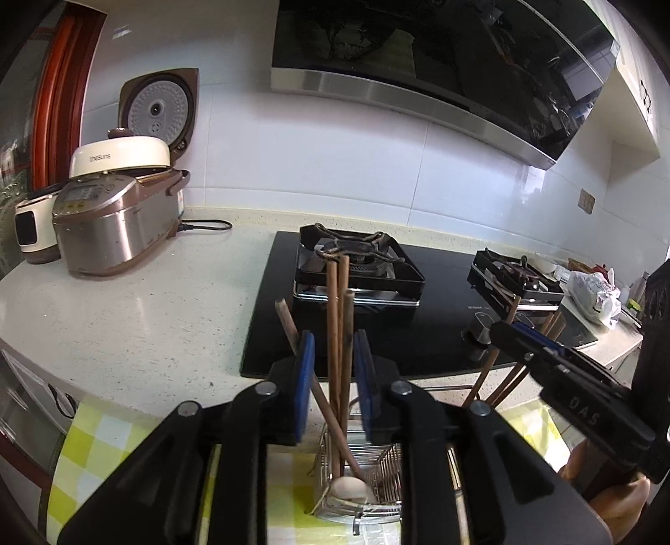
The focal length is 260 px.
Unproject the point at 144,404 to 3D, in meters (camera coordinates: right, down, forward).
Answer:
(-0.195, 0.132, 0.189)

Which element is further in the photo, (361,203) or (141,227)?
(361,203)

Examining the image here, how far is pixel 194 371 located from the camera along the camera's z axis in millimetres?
247

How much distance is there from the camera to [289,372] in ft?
0.298

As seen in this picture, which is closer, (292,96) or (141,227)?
(141,227)

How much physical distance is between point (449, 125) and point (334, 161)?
1.112 feet

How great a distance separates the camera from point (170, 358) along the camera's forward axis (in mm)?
252

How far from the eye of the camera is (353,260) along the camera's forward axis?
17.15 inches

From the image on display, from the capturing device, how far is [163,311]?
32.0cm

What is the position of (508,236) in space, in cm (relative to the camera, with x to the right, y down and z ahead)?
(66.8, -14.9, 81.5)

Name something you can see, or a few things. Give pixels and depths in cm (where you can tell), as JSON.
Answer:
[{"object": "yellow-checked cloth", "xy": [96, 445]}, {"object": "pale speckled stone countertop", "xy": [138, 336], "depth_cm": 26.7}, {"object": "pale plastic spoon", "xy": [350, 489], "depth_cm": 12.4}, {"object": "wire-mesh metal utensil basket", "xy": [377, 470]}]

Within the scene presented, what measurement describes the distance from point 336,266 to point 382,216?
25.16 inches

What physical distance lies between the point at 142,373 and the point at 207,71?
2.381ft

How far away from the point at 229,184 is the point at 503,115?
2.567 ft

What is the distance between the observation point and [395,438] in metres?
0.065

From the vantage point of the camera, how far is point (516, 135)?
0.517 meters

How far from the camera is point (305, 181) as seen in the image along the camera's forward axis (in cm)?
67.3

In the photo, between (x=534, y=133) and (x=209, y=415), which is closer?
(x=209, y=415)
